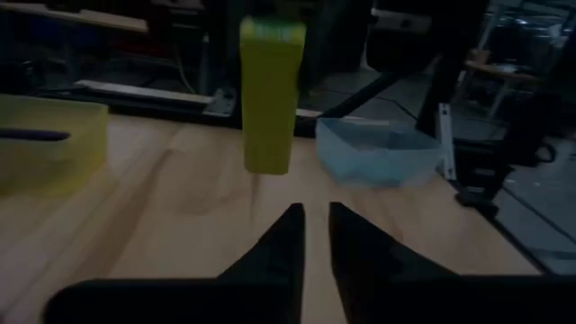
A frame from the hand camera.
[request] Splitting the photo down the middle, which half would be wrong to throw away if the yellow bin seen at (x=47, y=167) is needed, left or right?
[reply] left
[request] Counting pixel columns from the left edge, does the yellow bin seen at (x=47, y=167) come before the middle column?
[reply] yes
